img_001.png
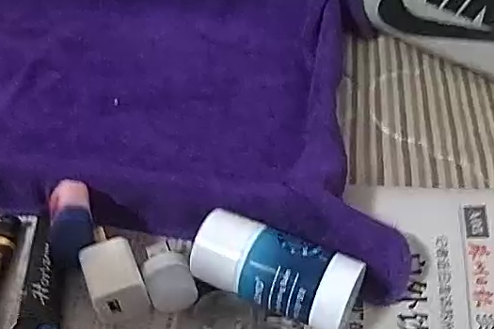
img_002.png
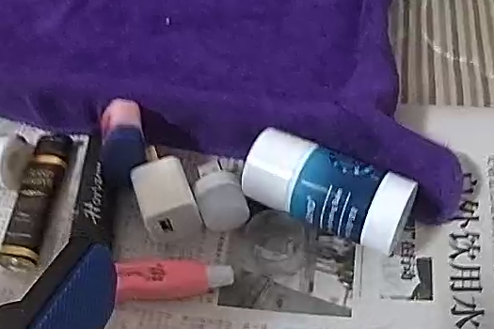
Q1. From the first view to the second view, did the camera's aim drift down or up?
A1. Down

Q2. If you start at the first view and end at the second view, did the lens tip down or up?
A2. Down

